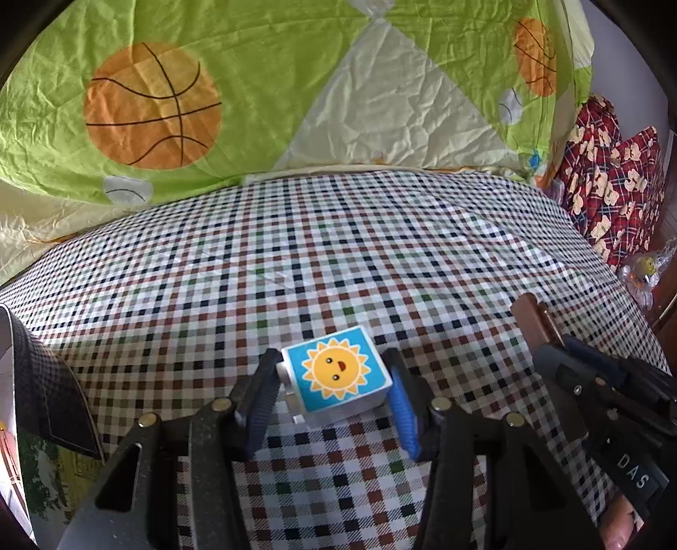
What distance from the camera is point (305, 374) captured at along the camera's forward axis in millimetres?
98

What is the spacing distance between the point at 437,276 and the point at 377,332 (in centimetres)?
7.6

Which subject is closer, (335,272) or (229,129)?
(335,272)

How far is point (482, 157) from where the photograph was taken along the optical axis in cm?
31.8

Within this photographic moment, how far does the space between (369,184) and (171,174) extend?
23.3 centimetres

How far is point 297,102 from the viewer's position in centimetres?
21.7

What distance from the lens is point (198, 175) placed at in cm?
24.7

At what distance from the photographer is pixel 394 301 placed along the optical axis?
171 millimetres

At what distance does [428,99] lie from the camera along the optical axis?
24.1 centimetres

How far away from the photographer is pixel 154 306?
0.162 meters

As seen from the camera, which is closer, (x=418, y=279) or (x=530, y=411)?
(x=530, y=411)

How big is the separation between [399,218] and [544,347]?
179 millimetres

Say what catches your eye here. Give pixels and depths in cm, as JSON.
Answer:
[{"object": "checked bedsheet", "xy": [381, 254], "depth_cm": 20.7}, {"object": "smiling orange sun", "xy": [337, 375], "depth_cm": 9.8}]

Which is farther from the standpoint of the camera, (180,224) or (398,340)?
(180,224)

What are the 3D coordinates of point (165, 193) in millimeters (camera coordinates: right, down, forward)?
(-200, -117, 251)

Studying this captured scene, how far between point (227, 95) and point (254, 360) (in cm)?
24.3

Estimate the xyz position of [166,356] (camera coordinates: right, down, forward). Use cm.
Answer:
(-10.4, 4.3, 13.7)

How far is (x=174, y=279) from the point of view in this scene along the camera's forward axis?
0.598 ft
